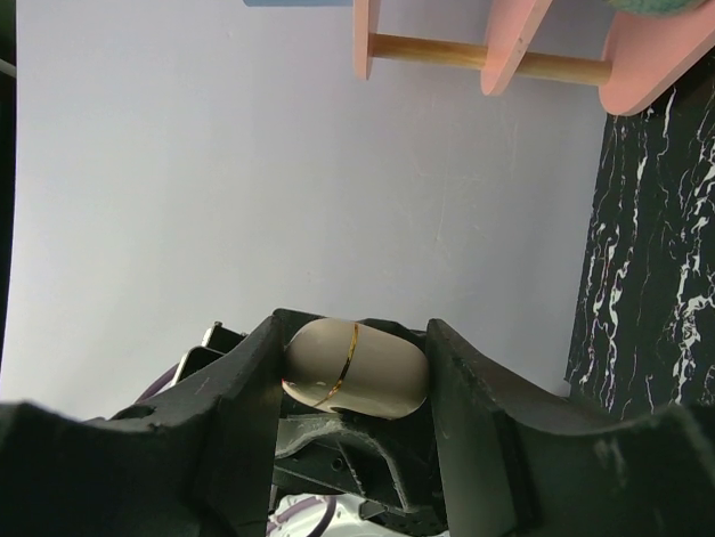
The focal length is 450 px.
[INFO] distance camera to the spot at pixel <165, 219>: 73 cm.
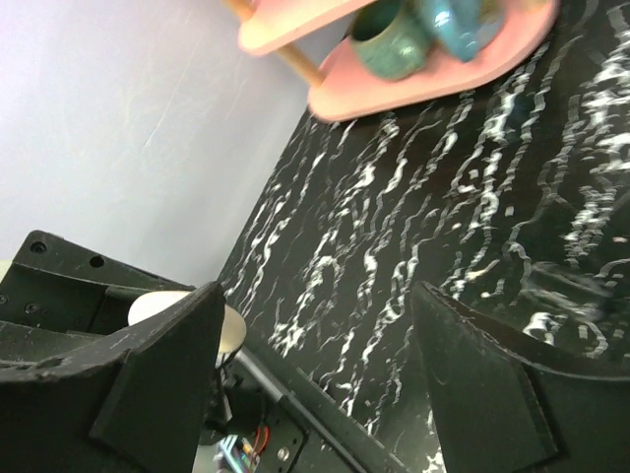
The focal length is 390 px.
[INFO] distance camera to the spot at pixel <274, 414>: 52 cm.
